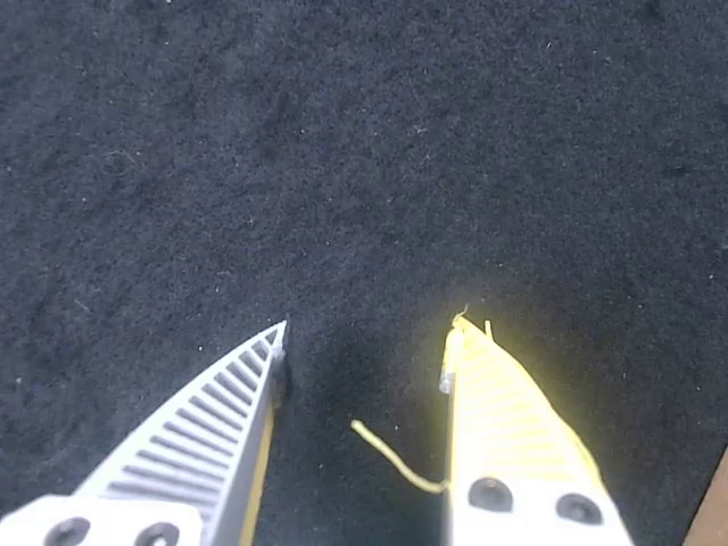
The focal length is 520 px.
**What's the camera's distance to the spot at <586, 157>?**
0.17 m.

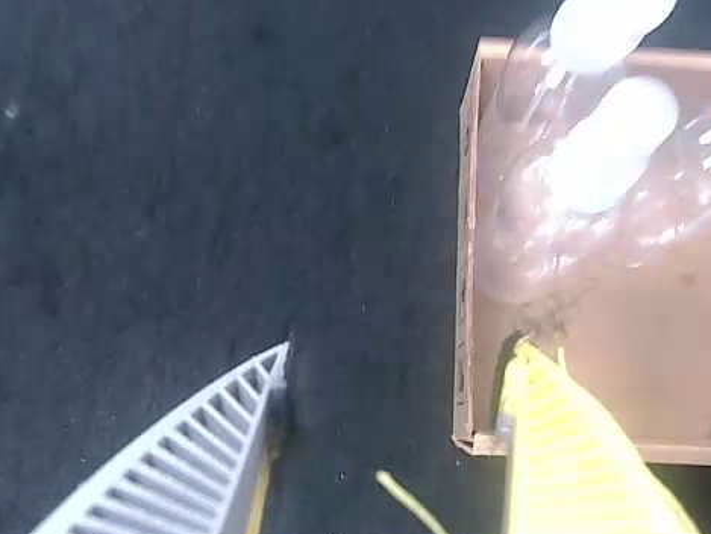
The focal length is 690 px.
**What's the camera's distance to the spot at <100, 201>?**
0.30 m.

